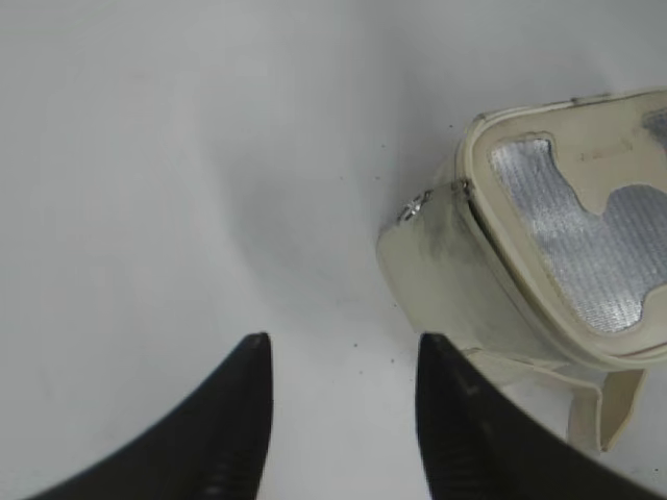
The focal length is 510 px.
Q: Tell me how far into the scene point (541, 300) sits, measured from the camera. In mm, please. Just the number.
A: 241
Q: Say the depth of the bag at (542, 261). In mm, please. Just the number.
A: 253
Q: Distance of point (101, 455) from the lens? In mm, please. Just the number.
A: 305
Q: Which of point (277, 417) and point (331, 140) is at the greater distance from the camera?
A: point (331, 140)
Q: Say how far the bag at (542, 261) is from point (541, 300). In mm, please. Just the number.
A: 22
Q: What distance separates point (88, 127) from the camera? In mm, please. Just the number.
A: 373
